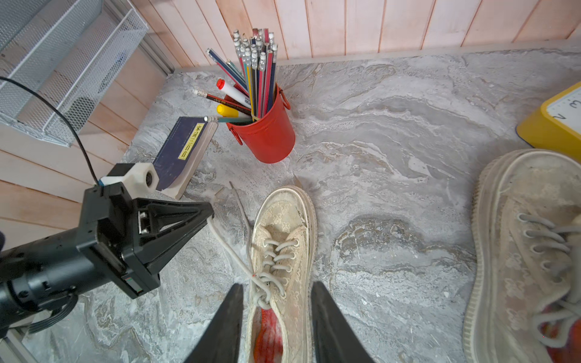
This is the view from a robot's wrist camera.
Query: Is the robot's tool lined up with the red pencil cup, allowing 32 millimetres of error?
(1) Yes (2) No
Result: 1
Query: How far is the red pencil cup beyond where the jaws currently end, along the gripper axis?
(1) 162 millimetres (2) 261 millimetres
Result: 2
